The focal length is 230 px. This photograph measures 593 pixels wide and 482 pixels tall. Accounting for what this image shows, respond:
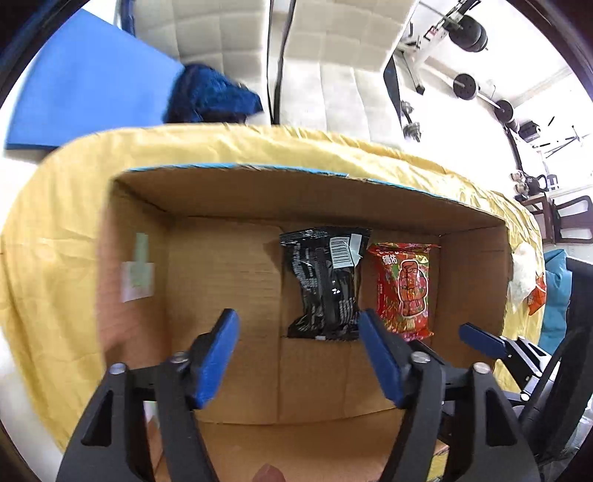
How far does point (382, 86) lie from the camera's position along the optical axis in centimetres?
66.0

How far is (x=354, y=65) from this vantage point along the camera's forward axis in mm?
639

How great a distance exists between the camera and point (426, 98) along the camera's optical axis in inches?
48.96

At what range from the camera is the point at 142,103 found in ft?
1.138

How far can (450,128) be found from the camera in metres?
1.253

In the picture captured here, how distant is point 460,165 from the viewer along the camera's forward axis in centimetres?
121.8

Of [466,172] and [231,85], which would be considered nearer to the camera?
[231,85]

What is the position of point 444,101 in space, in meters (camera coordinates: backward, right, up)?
(-1.292, 1.226, 1.265)

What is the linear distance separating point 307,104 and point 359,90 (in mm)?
229

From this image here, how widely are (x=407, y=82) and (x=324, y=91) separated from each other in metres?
1.239

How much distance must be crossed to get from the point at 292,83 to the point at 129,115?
509 mm

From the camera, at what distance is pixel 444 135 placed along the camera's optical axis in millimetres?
1223

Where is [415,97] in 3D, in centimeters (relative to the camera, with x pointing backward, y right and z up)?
(-121.9, 85.5, 113.4)

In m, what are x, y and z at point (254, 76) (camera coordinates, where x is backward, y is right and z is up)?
(-0.557, -0.140, 0.557)

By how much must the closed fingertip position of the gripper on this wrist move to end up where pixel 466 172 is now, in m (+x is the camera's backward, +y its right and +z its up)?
(-1.094, 1.194, 0.603)

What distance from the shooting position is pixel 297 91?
23.44 inches

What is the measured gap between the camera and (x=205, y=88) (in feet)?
1.507

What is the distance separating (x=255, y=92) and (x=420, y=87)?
57.23 inches

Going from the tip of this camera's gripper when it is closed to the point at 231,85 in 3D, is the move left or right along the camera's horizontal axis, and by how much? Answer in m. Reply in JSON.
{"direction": "left", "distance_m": 0.195}

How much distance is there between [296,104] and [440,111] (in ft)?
4.741

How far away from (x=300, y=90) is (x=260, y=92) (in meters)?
0.130
